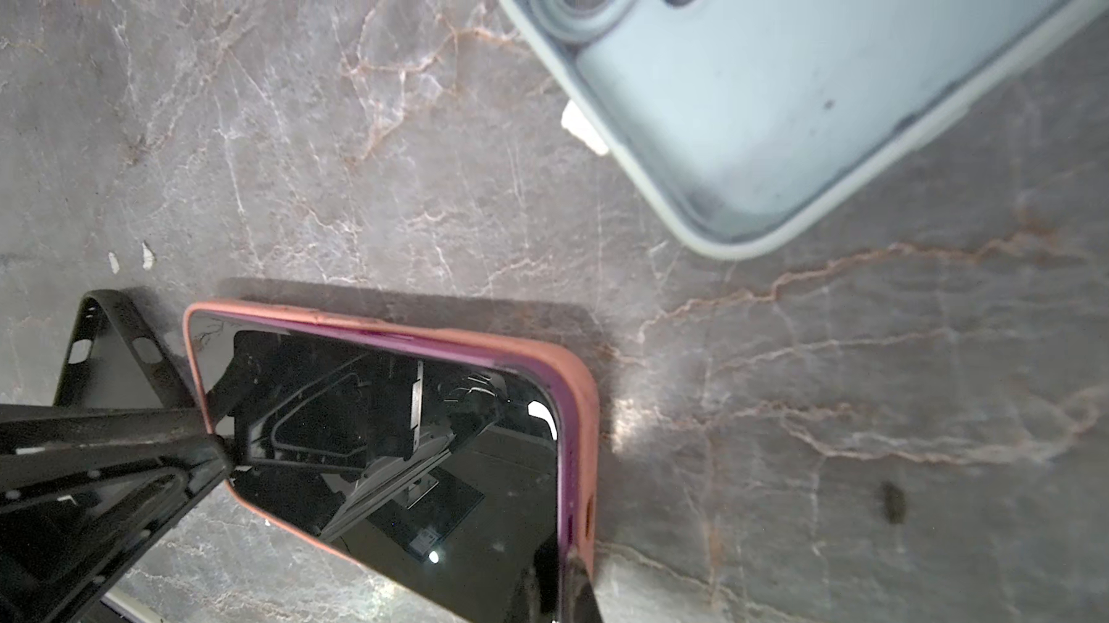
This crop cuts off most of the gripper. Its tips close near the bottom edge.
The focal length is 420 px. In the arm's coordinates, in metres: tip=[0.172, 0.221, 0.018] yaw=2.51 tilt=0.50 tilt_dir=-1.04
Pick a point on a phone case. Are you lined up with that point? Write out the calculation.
Phone case: pixel (541, 361)
Where the gripper would land: (552, 582)
Error right in the image ≈ -0.005 m
Error up in the image ≈ 0.048 m
Image right, in the arm's axes = (cos(yaw), sin(yaw)) = (cos(2.51), sin(2.51)) = (-0.807, 0.590)
Image up, in the arm's axes = (-sin(yaw), cos(yaw)) = (-0.590, -0.807)
Move = error right * image right + error up * image up = -0.005 * (-0.807, 0.590) + 0.048 * (-0.590, -0.807) = (-0.024, -0.042) m
Goal = tip + move = (0.172, 0.221) + (-0.024, -0.042) = (0.148, 0.179) m
Distance to move = sqrt((-0.024)^2 + (-0.042)^2) = 0.048 m
Lined up (within 0.02 m)? 0.048 >= 0.02, so no
